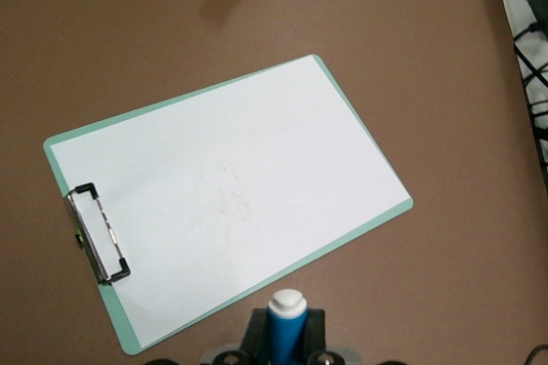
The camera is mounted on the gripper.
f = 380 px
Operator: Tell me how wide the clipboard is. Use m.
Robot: The real width of the clipboard is roughly 0.305 meters.
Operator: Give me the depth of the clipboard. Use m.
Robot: The camera is separated from the clipboard by 0.367 meters.
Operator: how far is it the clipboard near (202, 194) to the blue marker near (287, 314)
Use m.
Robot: The distance from the clipboard near (202, 194) to the blue marker near (287, 314) is 0.251 meters.
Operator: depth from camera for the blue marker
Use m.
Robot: From the viewpoint of this photo, the blue marker is 0.140 meters away.
